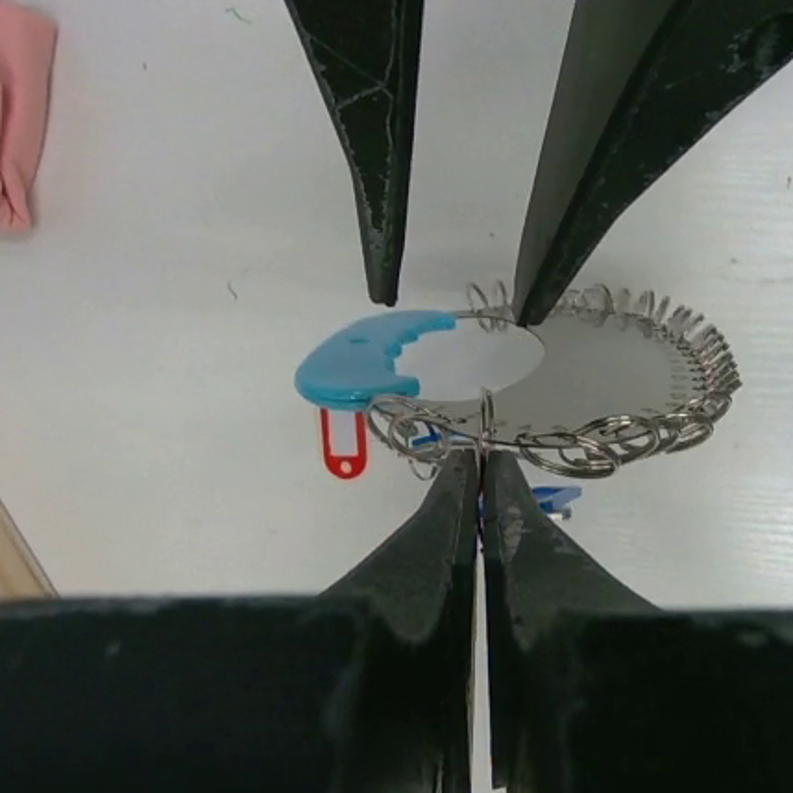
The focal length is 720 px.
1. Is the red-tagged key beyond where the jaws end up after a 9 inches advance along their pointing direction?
No
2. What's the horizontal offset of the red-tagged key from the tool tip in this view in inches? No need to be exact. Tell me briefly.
It's 3 inches left.
